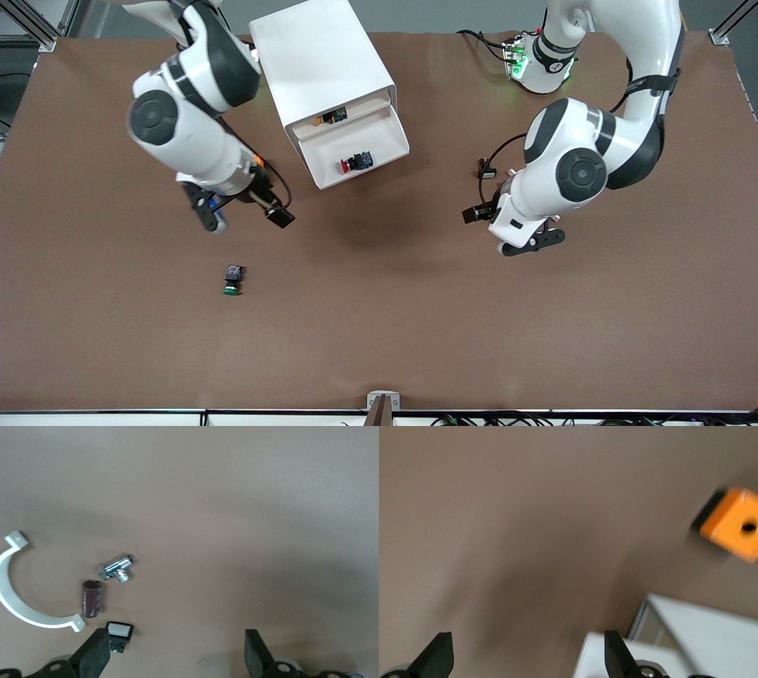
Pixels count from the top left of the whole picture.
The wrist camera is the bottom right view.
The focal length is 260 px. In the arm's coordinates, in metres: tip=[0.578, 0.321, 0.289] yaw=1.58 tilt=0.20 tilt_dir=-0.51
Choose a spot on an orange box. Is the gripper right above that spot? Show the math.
Orange box: at (732, 521)
Going straight down, the gripper lands at: (554, 527)
Error right in the image ≈ 0.255 m
Error up in the image ≈ 0.025 m
Image right, in the arm's axes = (cos(yaw), sin(yaw)) = (cos(1.58), sin(1.58)) = (-0.009, 1.000)
Image up, in the arm's axes = (-sin(yaw), cos(yaw)) = (-1.000, -0.009)
Move = error right · image right + error up · image up = 0.255 · (-0.009, 1.000) + 0.025 · (-1.000, -0.009) = (-0.027, 0.255) m
New position = tip + move = (0.578, 0.321) + (-0.027, 0.255) = (0.551, 0.576) m
Distance to move = √((-0.027)² + 0.255²) = 0.256 m
Lined up (within 0.02 m)? 0.256 ≥ 0.02, so no
